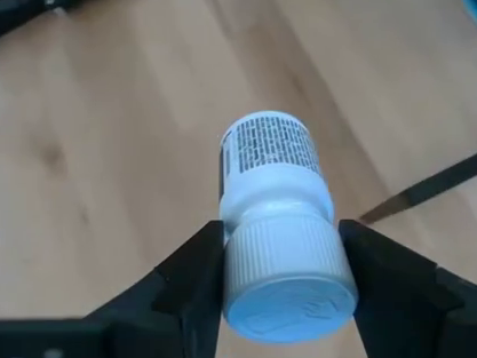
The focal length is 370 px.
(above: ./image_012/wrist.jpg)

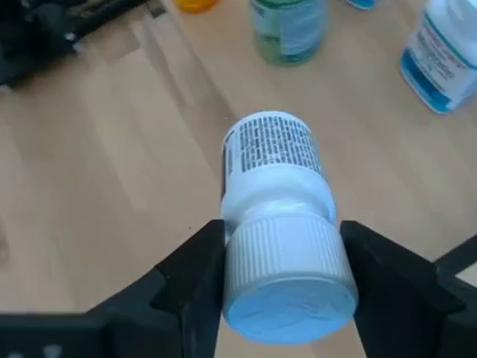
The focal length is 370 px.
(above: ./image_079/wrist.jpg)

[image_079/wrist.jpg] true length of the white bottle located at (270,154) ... 6.9 cm.
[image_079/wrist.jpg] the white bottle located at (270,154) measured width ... 3.0 cm.
